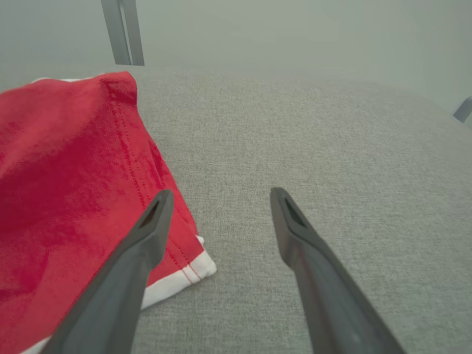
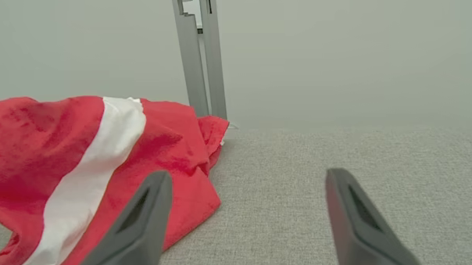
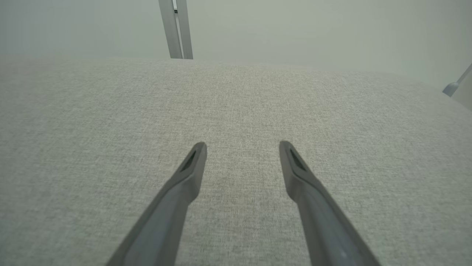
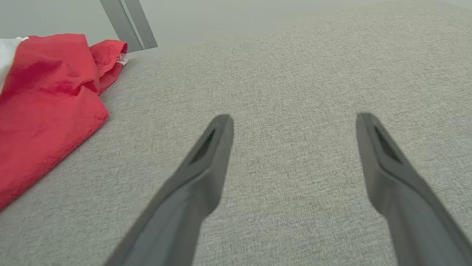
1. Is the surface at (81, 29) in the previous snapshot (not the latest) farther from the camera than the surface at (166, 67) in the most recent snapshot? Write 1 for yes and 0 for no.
1
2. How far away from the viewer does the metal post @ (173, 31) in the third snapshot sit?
55.7 cm
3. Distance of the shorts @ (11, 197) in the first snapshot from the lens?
10.3 cm
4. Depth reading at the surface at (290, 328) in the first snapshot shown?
12.8 cm
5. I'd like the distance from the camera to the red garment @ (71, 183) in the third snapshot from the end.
27.7 cm
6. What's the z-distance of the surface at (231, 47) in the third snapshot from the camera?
57.8 cm
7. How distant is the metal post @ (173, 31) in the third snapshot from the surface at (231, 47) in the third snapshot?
18.1 cm
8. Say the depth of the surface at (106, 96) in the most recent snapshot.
34.4 cm
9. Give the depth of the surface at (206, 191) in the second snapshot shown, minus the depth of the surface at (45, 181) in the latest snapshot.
5.7 cm
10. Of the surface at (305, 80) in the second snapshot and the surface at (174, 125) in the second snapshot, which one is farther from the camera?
the surface at (305, 80) in the second snapshot
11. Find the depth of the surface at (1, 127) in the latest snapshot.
28.1 cm
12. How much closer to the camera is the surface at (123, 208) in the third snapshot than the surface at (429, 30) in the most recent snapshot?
21.1 cm
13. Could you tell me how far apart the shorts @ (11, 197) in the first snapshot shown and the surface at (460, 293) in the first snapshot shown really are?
25.4 cm
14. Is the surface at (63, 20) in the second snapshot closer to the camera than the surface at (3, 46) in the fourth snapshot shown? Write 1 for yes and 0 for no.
0
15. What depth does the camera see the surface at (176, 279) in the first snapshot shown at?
12.5 cm
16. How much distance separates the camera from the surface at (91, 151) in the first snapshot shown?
13.5 cm
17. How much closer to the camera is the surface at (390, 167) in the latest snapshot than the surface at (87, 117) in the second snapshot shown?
21.0 cm
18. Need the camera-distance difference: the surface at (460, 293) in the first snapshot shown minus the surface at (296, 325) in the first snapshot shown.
2.5 cm
